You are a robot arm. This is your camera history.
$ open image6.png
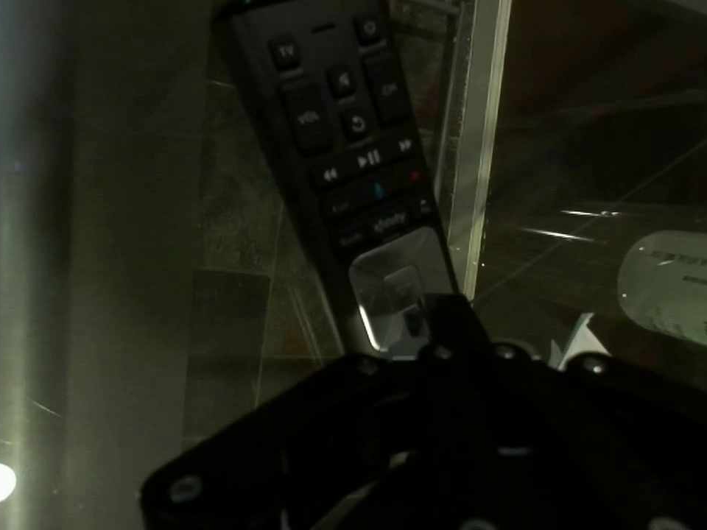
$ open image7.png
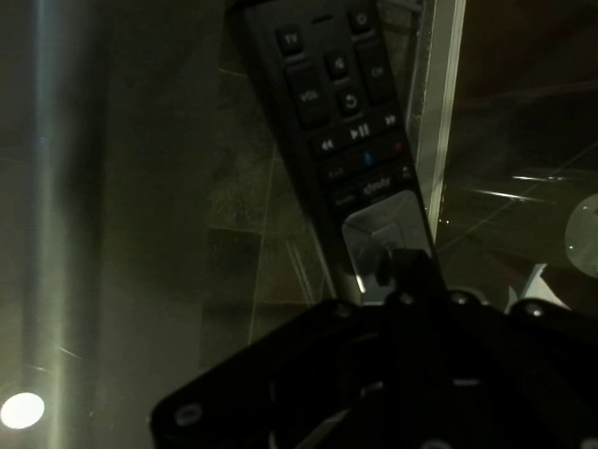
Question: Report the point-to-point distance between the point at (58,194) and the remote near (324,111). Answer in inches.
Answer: 3.7 inches

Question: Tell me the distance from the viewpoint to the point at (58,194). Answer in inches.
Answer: 6.3 inches

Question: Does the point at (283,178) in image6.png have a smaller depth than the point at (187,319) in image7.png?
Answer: yes

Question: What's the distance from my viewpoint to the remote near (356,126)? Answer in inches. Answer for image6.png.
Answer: 6.2 inches

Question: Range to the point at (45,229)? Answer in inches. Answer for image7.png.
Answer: 6.3 inches

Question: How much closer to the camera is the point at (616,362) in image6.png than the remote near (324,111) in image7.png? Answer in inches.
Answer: 1.2 inches

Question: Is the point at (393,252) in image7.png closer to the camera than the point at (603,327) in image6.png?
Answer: yes

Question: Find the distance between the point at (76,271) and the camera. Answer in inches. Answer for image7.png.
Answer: 6.5 inches

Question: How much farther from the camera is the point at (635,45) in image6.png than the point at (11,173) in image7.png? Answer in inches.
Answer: 4.3 inches

